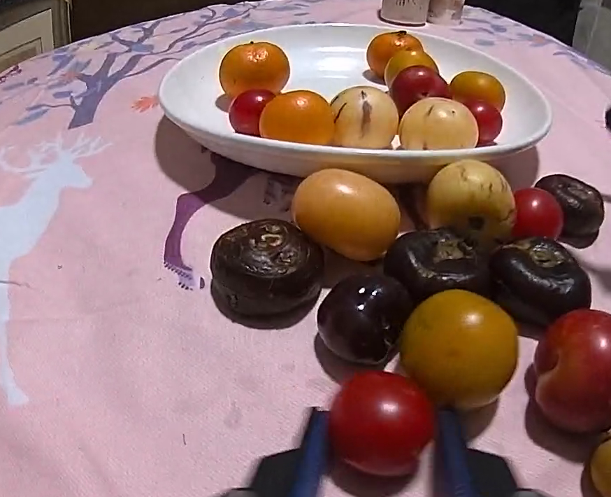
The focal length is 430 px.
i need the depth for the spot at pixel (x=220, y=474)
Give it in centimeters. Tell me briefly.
The z-distance from the camera to the spot at pixel (x=220, y=474) is 11.3 centimeters.
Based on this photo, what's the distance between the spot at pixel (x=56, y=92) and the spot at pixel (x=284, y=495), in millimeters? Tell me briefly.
The distance from the spot at pixel (x=56, y=92) to the spot at pixel (x=284, y=495) is 464 millimeters.
